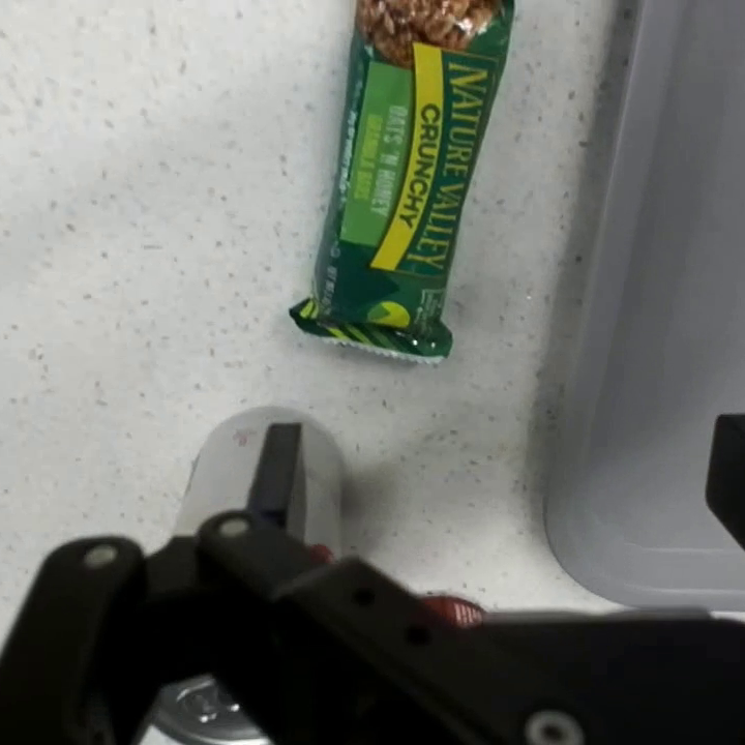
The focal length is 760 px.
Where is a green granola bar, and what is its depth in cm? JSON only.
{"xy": [429, 42], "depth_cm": 20.3}
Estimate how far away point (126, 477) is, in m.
0.301
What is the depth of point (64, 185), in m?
0.244
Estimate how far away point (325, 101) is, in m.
0.233
